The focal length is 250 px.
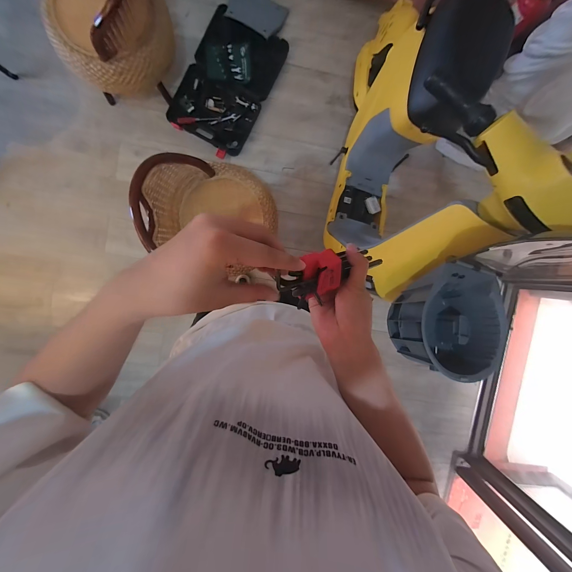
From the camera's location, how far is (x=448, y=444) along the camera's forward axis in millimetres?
1670

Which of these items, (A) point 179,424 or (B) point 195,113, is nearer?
(A) point 179,424

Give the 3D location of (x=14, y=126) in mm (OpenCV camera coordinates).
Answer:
(-1433, -840, 1315)

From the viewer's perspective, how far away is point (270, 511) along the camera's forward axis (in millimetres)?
177

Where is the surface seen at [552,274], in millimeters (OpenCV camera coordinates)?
(849, -35, 795)

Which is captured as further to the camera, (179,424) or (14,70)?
(14,70)

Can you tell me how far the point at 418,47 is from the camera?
2.557 ft

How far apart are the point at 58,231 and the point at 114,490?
65.08 inches

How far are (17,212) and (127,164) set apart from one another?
57.3 cm

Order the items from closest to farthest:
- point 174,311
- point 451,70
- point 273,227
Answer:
point 174,311 → point 451,70 → point 273,227

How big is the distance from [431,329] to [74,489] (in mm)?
846

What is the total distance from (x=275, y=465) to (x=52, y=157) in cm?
168.5

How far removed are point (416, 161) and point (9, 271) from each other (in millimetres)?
2255

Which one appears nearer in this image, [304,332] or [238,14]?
[304,332]

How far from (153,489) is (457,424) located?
2.094 meters

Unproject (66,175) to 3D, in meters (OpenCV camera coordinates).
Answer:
(-1.099, -0.551, 1.246)

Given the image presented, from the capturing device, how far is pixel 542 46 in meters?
0.958

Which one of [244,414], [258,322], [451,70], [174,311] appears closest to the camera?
[174,311]

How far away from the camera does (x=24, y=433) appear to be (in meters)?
0.223

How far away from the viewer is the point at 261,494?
0.608 ft

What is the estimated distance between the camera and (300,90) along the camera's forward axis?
1343mm

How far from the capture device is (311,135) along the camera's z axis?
1353mm

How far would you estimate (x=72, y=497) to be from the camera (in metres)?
0.163
